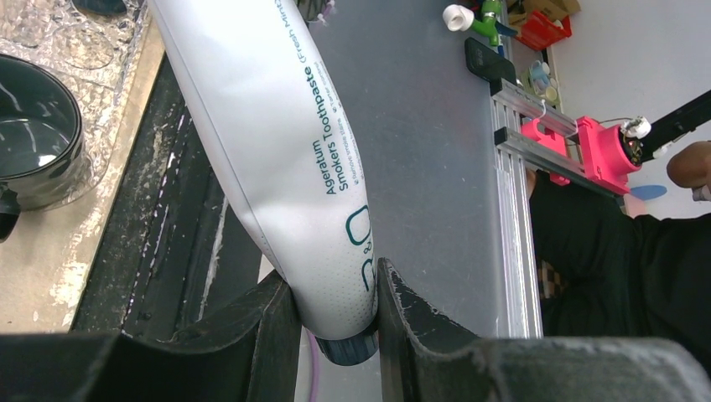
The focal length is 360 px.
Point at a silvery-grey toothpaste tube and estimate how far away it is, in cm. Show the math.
Pixel: (277, 150)
Endpoints: (224, 194), (355, 140)
Span in the image = √((355 − 224)² + (194 − 140)²) = 142 px
True span ≈ 3.9 cm
Distance = focal length × true span / span in the image = 360 × 3.9 / 142 = 9.9 cm
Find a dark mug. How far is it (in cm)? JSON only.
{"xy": [33, 134], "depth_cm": 30.1}
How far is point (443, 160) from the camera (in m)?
0.582
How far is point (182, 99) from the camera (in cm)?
39.2
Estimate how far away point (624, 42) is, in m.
2.294
